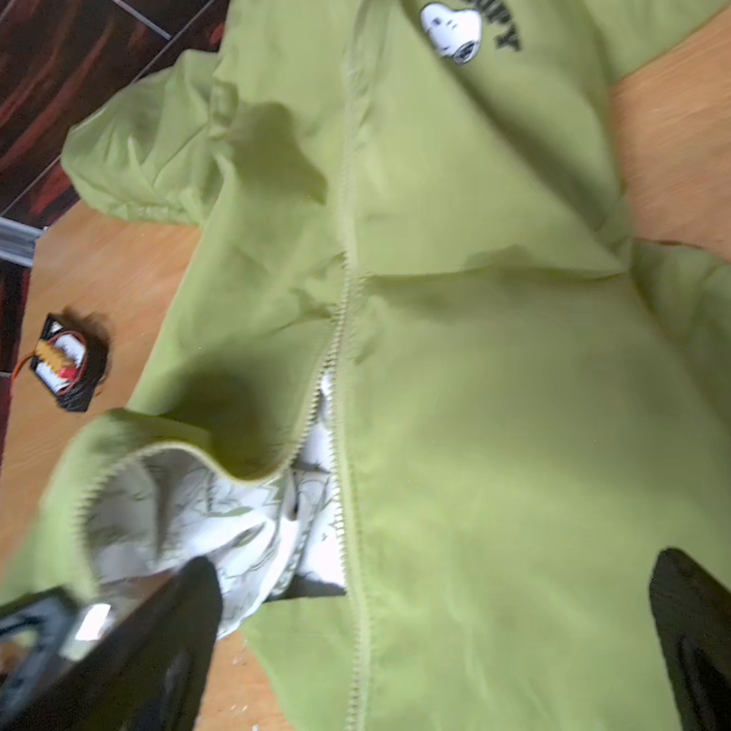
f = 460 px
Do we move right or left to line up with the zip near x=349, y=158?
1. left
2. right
1.
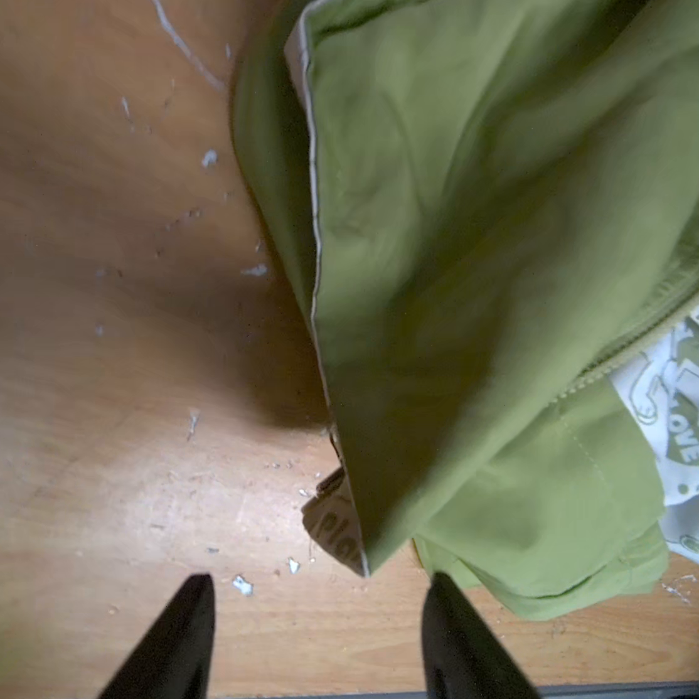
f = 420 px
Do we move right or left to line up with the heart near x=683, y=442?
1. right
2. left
1.
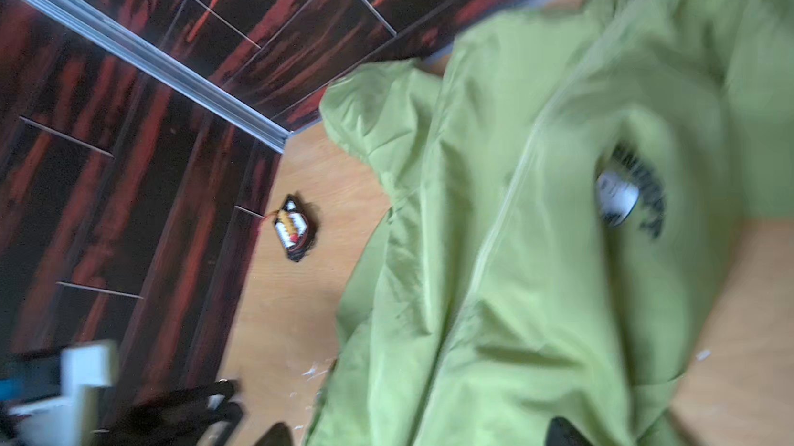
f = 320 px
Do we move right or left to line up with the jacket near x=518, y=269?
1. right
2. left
1.
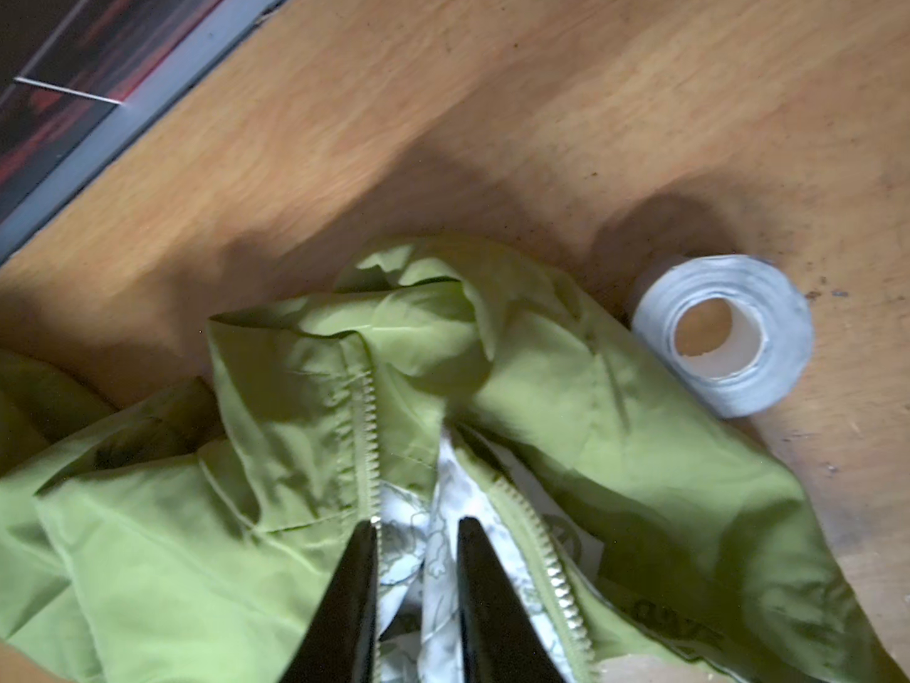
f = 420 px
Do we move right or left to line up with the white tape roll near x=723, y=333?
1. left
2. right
2.
